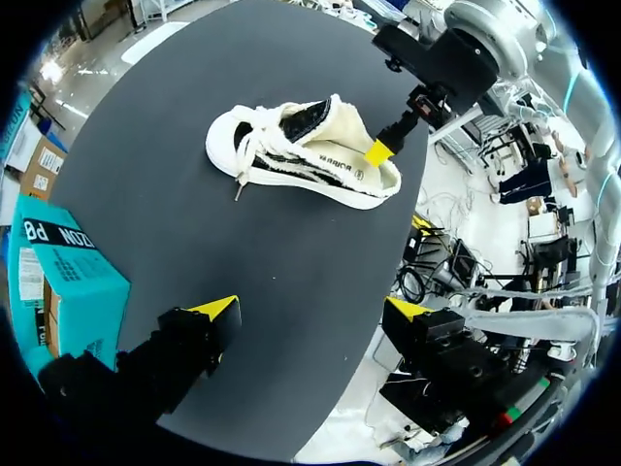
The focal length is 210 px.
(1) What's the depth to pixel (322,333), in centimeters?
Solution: approx. 25.3 cm
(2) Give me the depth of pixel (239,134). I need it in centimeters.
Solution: approx. 20.6 cm
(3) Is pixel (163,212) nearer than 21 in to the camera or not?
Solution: yep
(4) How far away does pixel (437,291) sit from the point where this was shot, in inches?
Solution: approx. 40.8 in
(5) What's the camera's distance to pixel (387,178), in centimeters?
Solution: approx. 26.9 cm
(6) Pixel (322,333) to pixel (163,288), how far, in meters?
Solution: approx. 0.222 m
